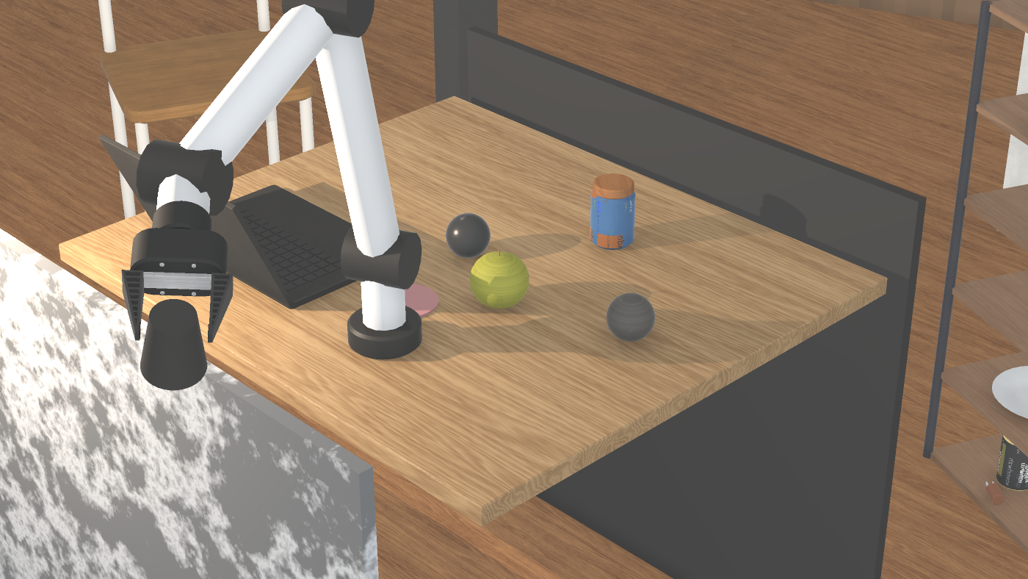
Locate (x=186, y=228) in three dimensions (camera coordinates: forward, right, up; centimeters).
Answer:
(199.3, -36.1, 6.8)

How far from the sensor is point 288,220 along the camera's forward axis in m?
2.770

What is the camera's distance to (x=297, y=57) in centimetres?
209.2

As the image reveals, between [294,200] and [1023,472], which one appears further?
[1023,472]

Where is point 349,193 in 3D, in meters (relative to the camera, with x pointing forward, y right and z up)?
(2.308, -0.211, 0.122)

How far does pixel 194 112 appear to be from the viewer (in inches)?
160.24

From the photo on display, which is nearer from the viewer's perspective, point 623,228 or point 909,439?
point 623,228

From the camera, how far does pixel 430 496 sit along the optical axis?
3.537 m

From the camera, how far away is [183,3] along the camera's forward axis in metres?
5.944

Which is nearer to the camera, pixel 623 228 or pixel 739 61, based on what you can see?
pixel 623 228

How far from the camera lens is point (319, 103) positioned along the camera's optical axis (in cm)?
521.7

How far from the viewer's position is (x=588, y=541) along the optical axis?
11.188ft

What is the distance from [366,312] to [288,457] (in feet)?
1.369

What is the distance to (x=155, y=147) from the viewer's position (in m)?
2.072

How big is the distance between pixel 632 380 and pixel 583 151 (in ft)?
2.354

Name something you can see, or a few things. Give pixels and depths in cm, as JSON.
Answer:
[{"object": "jar", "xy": [612, 211], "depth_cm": 266.8}]

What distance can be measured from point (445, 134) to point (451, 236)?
460mm

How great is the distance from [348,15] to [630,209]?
2.368ft
